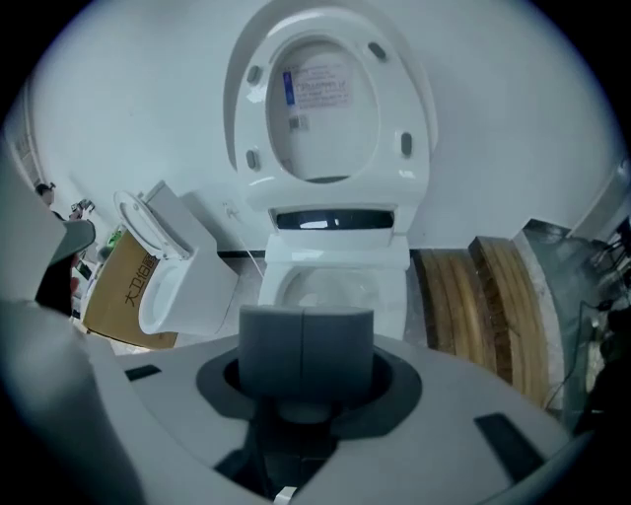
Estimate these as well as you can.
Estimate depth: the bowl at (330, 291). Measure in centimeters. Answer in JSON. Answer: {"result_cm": 54.0}
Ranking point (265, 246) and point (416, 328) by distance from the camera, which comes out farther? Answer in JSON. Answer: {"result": "point (265, 246)"}
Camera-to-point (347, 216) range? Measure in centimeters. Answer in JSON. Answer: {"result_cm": 33.9}
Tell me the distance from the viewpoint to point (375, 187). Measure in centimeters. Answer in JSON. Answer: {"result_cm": 25.8}
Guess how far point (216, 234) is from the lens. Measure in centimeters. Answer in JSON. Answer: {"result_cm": 83.2}
